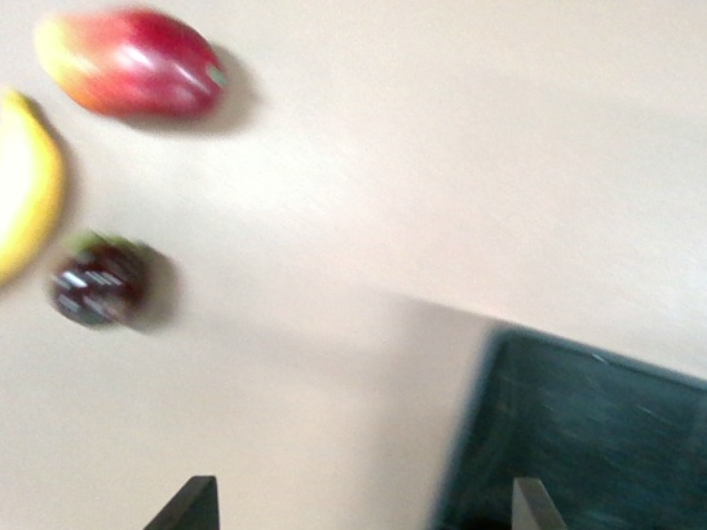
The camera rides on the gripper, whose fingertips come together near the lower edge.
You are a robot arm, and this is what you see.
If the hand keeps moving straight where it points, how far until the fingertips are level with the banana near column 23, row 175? ~19.3 centimeters
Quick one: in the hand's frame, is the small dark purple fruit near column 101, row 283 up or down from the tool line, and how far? 6.9 centimeters up
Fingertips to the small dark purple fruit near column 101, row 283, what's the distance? ~25.3 centimeters
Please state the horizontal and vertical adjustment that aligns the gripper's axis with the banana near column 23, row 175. 24.9 centimeters to the left, then 14.3 centimeters up
